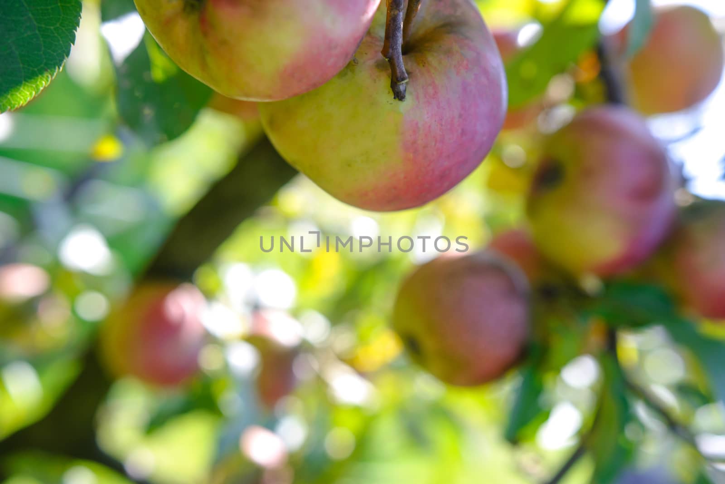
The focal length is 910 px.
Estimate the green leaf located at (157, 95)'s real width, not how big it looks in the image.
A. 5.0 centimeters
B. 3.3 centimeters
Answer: B
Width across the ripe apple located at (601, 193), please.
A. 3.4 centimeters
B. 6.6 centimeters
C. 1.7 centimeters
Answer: B
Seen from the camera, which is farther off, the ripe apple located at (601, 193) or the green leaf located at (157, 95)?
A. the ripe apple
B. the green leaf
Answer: A
